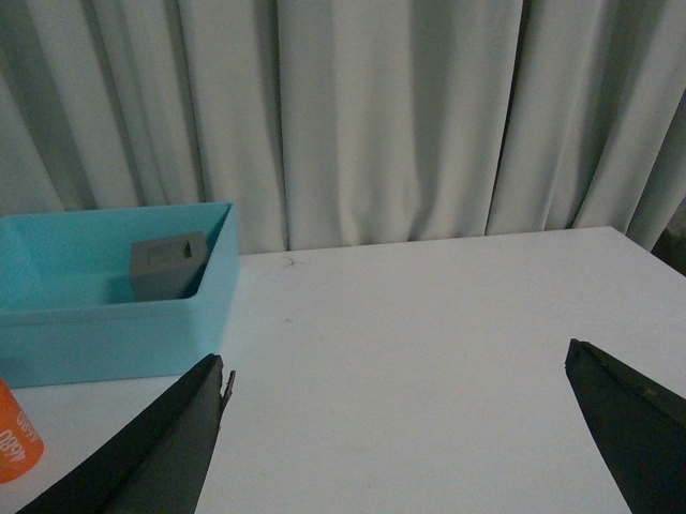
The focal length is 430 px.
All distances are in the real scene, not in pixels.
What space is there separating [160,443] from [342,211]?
1.951ft

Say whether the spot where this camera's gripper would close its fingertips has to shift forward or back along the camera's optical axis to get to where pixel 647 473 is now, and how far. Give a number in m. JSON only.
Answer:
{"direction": "back", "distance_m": 0.022}

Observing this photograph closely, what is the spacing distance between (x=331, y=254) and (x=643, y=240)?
0.57 meters

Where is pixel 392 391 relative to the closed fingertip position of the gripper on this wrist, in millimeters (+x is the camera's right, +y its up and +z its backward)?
(43, -111, -340)

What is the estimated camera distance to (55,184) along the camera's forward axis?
60.5 centimetres

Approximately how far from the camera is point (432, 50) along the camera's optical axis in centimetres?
55.1

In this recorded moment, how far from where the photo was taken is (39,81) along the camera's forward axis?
531 millimetres

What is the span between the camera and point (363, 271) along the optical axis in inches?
25.28

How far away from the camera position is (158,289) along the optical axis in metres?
0.50

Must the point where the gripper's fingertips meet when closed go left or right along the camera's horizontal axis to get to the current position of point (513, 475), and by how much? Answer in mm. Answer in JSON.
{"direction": "right", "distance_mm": 135}

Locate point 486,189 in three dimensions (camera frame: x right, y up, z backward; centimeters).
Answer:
(22.0, 11.3, -65.7)

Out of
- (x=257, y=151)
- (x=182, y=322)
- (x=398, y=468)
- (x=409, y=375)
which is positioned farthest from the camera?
(x=257, y=151)

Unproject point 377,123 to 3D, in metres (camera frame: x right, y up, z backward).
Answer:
(0.048, 0.193, -0.594)

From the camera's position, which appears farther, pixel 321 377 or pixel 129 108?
pixel 129 108

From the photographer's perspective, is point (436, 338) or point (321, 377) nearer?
point (321, 377)

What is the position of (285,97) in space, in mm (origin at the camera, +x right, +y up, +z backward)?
(-74, 210, -544)

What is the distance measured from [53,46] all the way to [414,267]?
538mm

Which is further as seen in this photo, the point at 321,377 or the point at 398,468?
the point at 321,377

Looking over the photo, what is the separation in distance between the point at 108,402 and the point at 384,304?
1.103 feet

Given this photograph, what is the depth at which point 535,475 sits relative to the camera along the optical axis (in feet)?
1.16

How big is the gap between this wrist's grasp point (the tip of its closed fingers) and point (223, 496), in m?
0.32

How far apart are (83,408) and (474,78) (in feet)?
1.97

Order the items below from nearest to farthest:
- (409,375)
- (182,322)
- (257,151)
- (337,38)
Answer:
(182,322)
(409,375)
(337,38)
(257,151)

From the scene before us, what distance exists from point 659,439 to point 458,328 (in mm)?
460

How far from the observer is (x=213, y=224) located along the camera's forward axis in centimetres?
61.0

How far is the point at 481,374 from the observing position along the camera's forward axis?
1.495 ft

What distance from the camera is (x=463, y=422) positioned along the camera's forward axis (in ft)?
1.32
